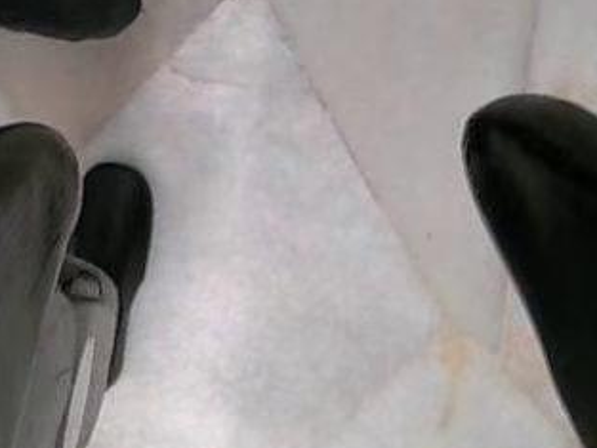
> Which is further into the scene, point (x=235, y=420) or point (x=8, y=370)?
point (x=235, y=420)
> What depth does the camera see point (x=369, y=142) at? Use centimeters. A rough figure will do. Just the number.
66
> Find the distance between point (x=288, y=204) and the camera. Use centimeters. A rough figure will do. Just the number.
66
